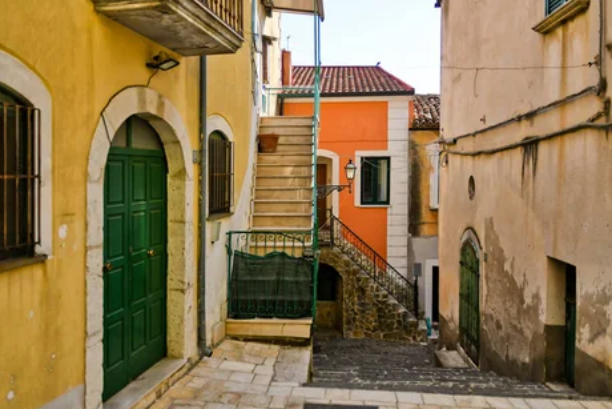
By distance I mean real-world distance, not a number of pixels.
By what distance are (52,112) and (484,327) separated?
7785 mm

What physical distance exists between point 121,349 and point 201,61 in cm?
346

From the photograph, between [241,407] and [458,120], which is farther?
[458,120]

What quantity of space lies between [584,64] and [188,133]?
4387mm

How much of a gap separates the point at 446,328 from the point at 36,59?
419 inches

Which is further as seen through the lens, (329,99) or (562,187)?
(329,99)

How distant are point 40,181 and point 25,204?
18cm

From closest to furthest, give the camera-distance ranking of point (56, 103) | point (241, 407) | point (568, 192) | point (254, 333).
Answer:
point (56, 103), point (241, 407), point (568, 192), point (254, 333)

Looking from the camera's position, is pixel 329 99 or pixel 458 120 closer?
pixel 458 120

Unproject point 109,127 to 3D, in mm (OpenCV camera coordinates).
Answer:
(-1622, -638, 4442)

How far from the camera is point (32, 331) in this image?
3540 millimetres

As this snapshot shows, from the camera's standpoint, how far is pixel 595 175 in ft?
18.8

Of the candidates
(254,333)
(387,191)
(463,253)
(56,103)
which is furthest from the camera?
(387,191)

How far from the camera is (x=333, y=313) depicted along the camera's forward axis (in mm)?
17465

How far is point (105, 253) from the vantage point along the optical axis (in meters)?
4.93

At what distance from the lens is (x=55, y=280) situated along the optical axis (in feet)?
12.5

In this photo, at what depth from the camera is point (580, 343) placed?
6129 mm

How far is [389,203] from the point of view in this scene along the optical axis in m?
18.0

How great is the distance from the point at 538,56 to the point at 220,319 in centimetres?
543

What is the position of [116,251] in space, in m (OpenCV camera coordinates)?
(-1.80, 0.44, 5.13)

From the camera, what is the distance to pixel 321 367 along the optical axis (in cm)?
930

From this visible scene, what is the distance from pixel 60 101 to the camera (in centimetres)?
378

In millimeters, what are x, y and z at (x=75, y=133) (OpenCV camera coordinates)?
(-1711, -522, 3970)
